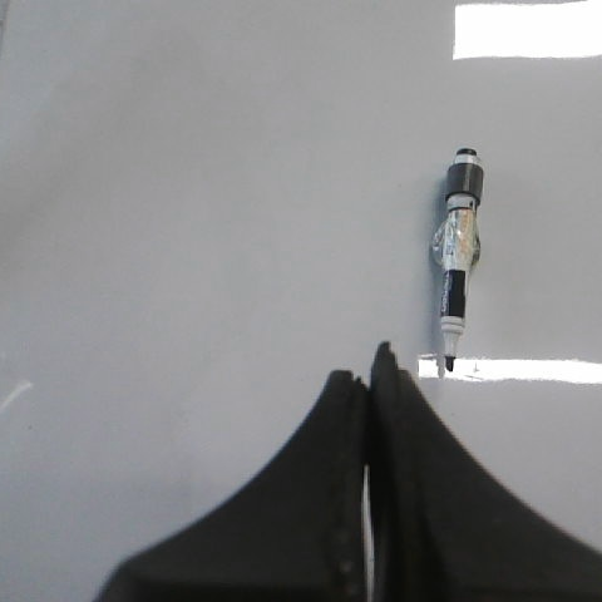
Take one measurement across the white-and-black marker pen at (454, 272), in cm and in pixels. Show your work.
True span ~ 14.2 cm
Endpoints: (450, 370), (461, 150)
Span in the image = sqrt((461 - 450)**2 + (370 - 150)**2) = 220 px
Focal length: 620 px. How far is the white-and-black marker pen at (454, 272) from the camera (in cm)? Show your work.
Depth = focal length * true span / span in the image = 620 * 14.2 / 220 = 40.0 cm
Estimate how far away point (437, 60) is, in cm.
43.4
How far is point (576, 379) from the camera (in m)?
0.377
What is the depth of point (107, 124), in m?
0.424
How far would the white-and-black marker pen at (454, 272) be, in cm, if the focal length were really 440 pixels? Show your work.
Depth = focal length * true span / span in the image = 440 * 14.2 / 220 = 28.4 cm
